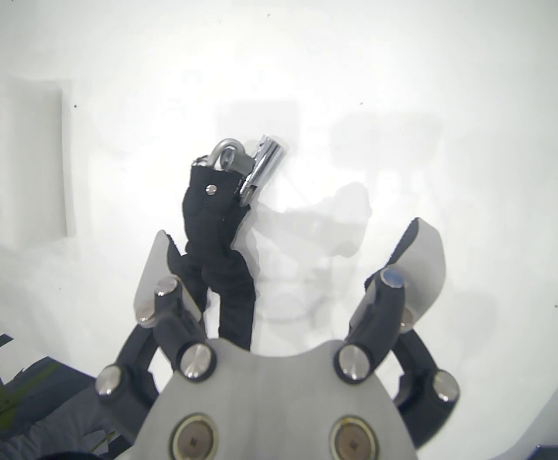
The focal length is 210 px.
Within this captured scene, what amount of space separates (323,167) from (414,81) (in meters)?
0.08

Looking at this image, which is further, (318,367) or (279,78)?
(279,78)

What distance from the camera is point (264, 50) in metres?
0.15

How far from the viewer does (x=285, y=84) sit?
0.15 meters

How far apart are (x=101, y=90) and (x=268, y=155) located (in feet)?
0.56

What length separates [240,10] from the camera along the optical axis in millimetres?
144

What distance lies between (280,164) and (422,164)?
10.2 centimetres

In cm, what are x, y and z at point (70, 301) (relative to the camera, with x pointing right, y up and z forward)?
(-26.2, -10.1, 24.5)

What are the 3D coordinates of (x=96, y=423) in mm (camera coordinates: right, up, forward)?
(-621, -687, 622)

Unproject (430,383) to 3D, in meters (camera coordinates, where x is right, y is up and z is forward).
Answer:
(0.050, -0.053, 0.064)

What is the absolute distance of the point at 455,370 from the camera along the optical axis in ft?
0.57

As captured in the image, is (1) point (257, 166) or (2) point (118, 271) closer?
(1) point (257, 166)

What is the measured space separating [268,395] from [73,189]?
27.3 cm

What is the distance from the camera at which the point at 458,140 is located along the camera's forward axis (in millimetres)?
138

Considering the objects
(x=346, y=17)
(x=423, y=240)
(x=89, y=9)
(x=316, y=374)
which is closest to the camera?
(x=316, y=374)

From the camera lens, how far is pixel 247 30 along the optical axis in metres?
0.15

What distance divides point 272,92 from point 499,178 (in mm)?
174

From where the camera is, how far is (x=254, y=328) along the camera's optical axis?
20.4 centimetres

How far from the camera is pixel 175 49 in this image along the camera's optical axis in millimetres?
158

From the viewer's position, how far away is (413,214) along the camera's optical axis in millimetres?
154

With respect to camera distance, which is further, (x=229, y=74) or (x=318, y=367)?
(x=229, y=74)

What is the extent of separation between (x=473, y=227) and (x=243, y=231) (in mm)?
178

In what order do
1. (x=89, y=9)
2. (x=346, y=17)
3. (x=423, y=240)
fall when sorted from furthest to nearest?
1. (x=89, y=9)
2. (x=346, y=17)
3. (x=423, y=240)
